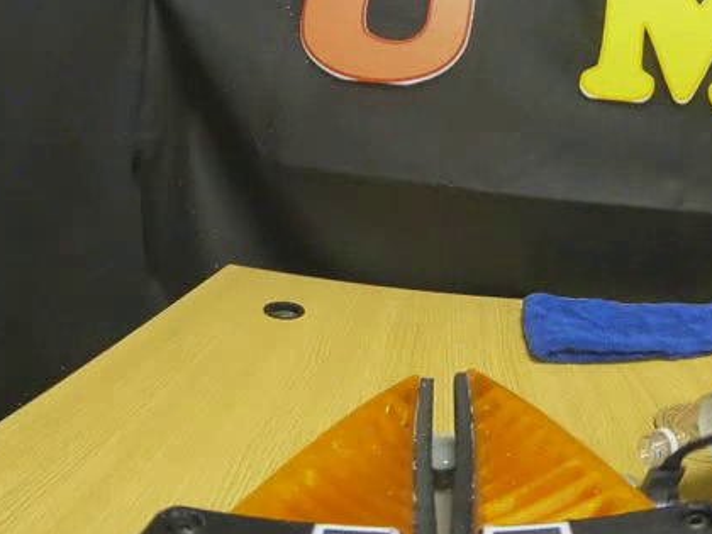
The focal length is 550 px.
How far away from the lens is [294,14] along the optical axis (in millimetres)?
749

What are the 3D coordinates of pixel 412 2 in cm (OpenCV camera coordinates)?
(7.5, -43.7, 70.4)

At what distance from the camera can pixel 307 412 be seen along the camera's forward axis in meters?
0.47

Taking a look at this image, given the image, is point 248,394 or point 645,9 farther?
point 645,9

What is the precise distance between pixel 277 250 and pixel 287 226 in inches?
1.99

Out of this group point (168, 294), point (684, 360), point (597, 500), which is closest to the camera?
point (597, 500)

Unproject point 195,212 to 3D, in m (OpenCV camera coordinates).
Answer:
(-0.267, -0.092, 0.872)

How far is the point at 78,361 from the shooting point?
79.7cm

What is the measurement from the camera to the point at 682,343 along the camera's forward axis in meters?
0.57

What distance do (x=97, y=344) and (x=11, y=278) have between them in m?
0.20

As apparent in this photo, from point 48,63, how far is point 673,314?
95.6cm

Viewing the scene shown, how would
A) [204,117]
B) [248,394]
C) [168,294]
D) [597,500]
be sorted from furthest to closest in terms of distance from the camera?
[168,294] → [204,117] → [248,394] → [597,500]

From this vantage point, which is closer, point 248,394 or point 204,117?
point 248,394

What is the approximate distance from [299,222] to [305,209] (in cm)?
2.8

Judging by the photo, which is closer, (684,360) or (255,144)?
(684,360)

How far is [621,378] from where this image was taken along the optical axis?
53.6 centimetres

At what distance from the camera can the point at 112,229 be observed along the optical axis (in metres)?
0.82

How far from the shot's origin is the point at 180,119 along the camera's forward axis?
832 mm

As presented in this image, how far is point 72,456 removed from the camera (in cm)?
35.4

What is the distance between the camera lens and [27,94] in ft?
2.09

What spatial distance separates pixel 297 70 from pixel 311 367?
49.5 centimetres

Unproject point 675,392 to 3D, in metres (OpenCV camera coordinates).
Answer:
(0.329, 0.171, 0.498)

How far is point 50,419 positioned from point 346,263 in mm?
521
